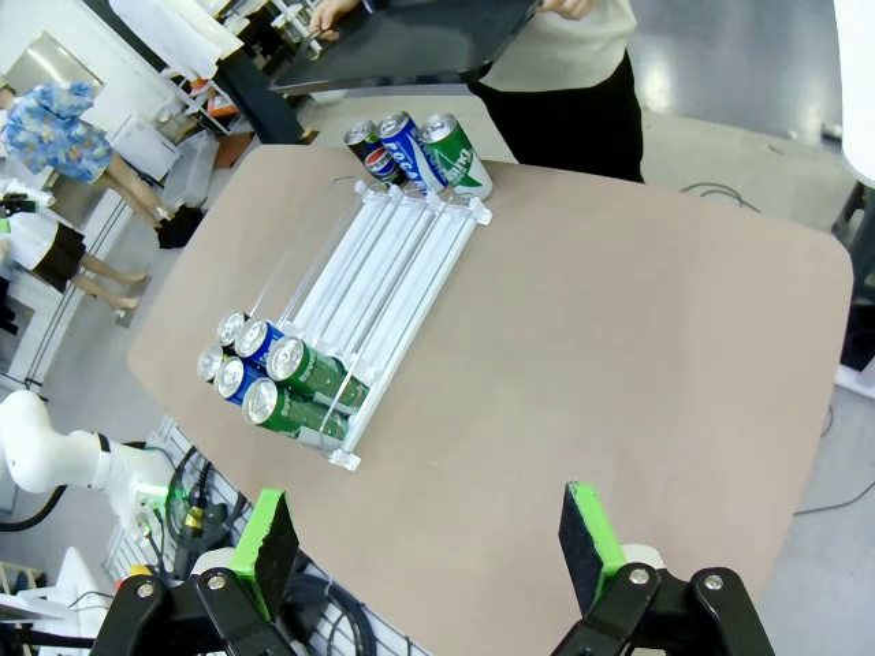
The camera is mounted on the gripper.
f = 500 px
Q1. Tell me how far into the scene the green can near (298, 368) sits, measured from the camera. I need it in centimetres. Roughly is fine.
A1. 50 centimetres

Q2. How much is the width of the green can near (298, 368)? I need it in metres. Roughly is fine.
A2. 0.05 metres

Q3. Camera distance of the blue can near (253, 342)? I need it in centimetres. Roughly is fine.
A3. 55 centimetres

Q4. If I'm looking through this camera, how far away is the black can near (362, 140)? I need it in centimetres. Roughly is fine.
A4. 67 centimetres

